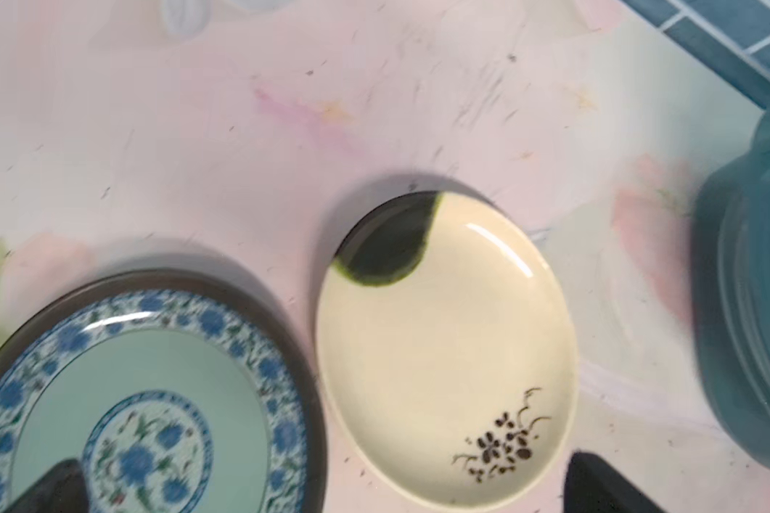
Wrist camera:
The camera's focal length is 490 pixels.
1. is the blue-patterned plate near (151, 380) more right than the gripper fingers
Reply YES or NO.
NO.
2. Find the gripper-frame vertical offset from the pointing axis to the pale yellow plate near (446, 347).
The gripper's vertical error to the pale yellow plate near (446, 347), expressed in its own frame, is 4.4 inches down.
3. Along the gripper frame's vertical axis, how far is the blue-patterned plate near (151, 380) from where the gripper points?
The TCP, moving up or down in the tool frame to center on the blue-patterned plate near (151, 380), needs to go 3.5 inches down.
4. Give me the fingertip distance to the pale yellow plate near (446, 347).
Distance from the claw tips to the pale yellow plate near (446, 347) is estimated at 7.6 inches.
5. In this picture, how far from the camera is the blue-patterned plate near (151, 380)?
The blue-patterned plate near (151, 380) has a depth from the camera of 8.9 inches.
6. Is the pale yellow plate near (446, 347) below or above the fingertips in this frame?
In the frame, the pale yellow plate near (446, 347) is above the fingertips.
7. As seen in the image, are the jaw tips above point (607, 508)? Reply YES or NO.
YES.
